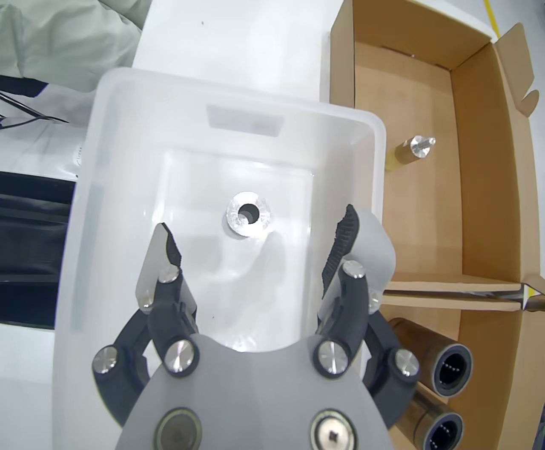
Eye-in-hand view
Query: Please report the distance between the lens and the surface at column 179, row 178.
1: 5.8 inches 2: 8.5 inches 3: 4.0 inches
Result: 2
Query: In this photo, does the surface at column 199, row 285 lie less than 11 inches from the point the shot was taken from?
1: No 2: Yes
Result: 2
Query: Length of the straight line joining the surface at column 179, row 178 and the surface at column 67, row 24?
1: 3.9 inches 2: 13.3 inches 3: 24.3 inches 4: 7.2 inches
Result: 2
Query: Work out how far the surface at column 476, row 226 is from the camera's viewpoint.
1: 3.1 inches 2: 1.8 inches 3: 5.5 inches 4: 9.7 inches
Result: 4
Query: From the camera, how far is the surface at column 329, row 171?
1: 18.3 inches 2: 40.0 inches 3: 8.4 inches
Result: 3
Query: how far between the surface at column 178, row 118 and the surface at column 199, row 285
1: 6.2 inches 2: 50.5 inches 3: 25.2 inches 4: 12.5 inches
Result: 1
